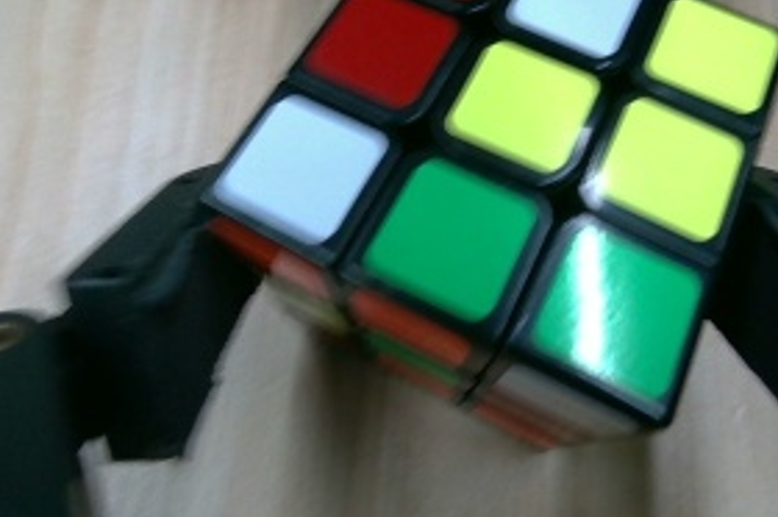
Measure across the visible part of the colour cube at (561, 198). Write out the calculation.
True span: about 5.0 cm
Opposite edges: (278, 88), (718, 260)
Span in pixels = sqrt((718 - 278)^2 + (260 - 88)^2) = 472 px
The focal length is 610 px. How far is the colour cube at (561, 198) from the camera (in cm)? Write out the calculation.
Depth = focal length * true span / span in pixels = 610 * 5.0 / 472 = 6.5 cm
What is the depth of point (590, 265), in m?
0.061
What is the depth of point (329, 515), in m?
0.105
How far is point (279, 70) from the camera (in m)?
0.141
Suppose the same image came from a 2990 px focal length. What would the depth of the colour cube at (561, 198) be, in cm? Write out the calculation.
Depth = focal length * true span / span in pixels = 2990 * 5.0 / 472 = 31.7 cm
